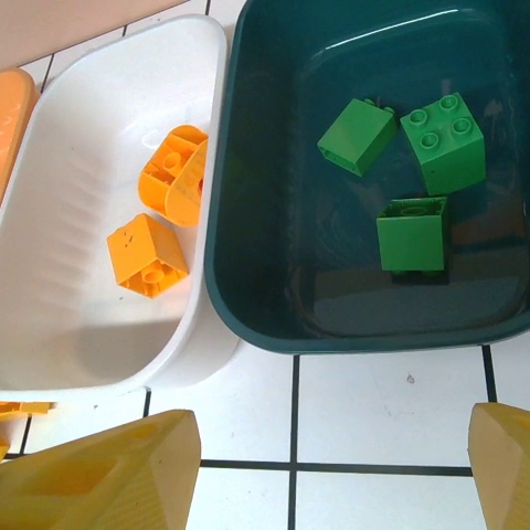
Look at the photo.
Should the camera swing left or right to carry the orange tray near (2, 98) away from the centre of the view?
Right.
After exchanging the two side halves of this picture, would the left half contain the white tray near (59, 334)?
No.
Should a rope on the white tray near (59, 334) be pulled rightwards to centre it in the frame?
Yes.
